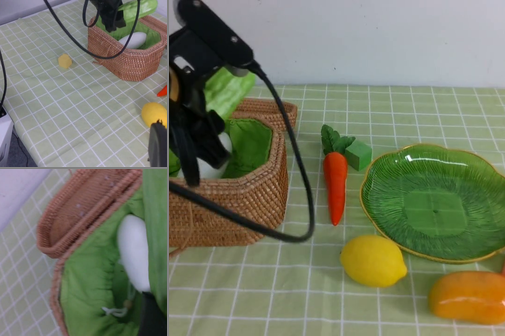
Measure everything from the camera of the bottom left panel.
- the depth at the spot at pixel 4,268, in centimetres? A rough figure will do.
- 57 cm
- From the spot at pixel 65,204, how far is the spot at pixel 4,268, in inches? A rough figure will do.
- 10 in
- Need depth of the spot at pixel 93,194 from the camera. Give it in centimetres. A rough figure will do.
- 38 cm
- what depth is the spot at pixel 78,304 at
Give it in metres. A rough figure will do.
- 0.30 m
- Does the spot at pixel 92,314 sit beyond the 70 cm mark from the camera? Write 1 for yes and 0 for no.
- 0
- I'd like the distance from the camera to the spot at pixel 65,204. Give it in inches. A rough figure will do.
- 17 in
